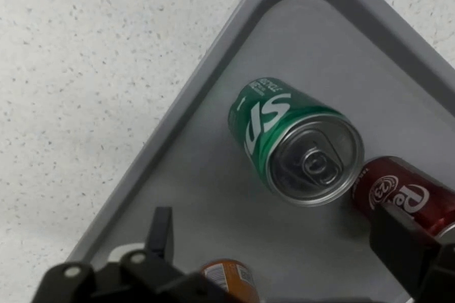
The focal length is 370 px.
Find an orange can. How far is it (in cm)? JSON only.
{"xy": [225, 271], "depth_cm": 32.6}
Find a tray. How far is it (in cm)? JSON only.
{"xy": [338, 46], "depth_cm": 27.7}
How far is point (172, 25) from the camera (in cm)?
26.1
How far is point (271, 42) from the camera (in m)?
0.271
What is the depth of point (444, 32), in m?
0.283
